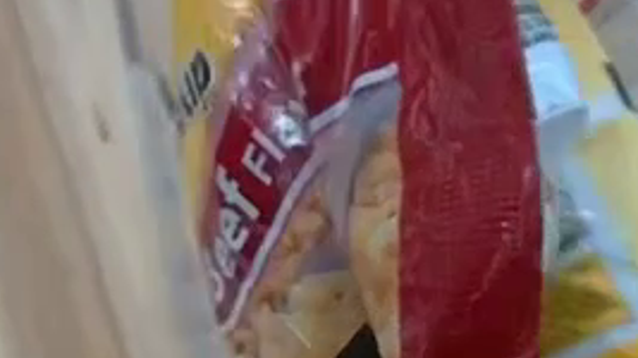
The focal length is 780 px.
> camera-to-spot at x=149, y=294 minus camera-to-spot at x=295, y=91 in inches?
5.9
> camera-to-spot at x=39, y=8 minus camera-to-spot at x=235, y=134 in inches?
7.3
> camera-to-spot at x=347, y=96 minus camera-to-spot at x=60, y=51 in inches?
-7.6
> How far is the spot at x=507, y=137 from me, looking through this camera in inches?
3.0
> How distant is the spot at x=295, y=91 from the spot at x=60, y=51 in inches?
8.3
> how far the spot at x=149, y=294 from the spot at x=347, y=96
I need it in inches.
6.8
